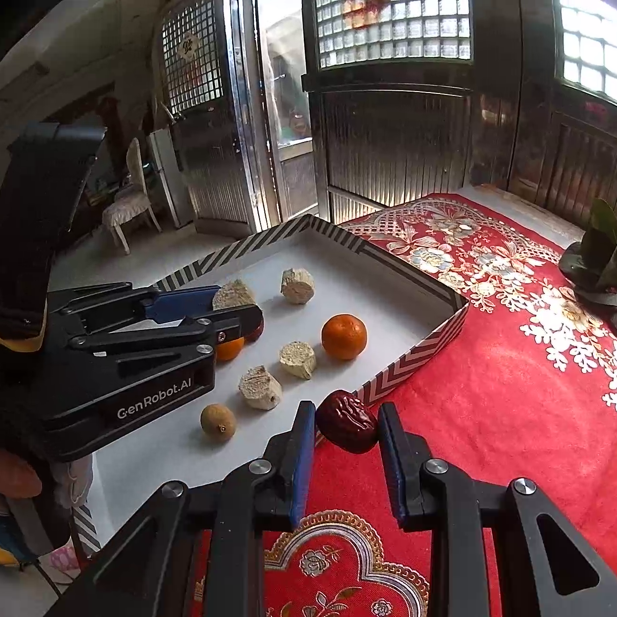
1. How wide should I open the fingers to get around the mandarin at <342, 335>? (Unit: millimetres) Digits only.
33
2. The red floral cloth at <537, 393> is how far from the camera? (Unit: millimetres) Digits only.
191
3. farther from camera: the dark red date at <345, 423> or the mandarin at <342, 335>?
mandarin
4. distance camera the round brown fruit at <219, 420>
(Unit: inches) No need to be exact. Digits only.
7
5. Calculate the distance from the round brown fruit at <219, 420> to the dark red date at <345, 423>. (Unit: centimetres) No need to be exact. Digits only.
10
